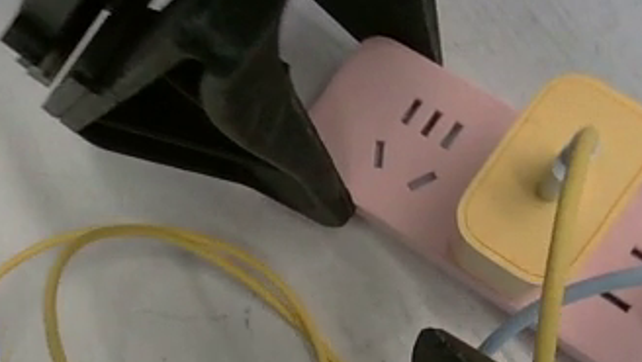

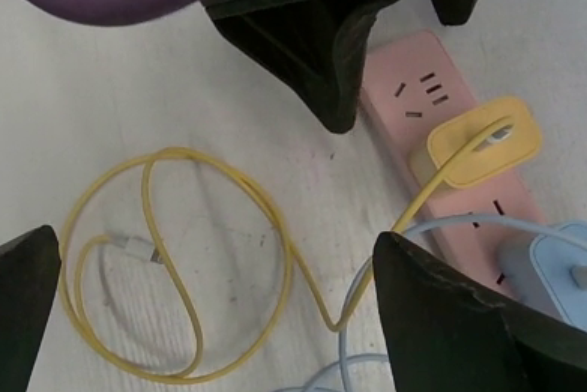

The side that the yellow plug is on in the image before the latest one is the right.
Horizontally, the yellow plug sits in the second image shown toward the right.
